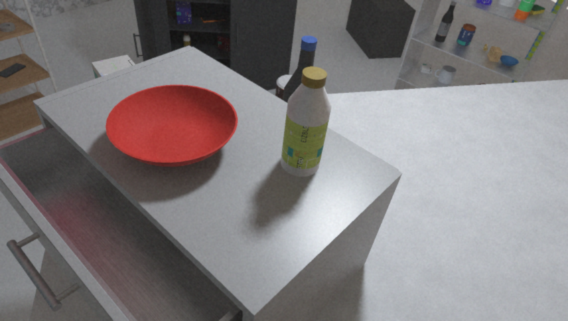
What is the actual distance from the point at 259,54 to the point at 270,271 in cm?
227.7

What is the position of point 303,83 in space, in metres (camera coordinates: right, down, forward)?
(0.024, -0.094, 0.481)

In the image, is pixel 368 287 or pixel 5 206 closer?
pixel 368 287

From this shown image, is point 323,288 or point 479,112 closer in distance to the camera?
point 323,288

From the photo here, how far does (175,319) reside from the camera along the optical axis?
1.661ft

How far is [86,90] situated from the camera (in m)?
0.665

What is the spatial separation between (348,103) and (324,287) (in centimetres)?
66.9

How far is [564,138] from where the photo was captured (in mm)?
1114

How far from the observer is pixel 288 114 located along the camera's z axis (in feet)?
1.677

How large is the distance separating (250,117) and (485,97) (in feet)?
2.983

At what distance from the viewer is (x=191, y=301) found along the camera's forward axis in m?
0.526

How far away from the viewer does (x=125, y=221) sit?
610 mm

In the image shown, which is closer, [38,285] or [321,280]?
[38,285]

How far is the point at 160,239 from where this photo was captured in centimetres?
59.2

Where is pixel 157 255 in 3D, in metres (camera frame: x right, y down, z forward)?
(-0.183, 0.137, 0.572)

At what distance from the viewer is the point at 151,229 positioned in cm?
60.4

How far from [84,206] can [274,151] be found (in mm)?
313

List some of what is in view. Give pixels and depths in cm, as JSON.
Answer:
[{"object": "bottle", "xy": [306, 124], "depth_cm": 49.9}, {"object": "bowl", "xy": [171, 124], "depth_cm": 61.4}]
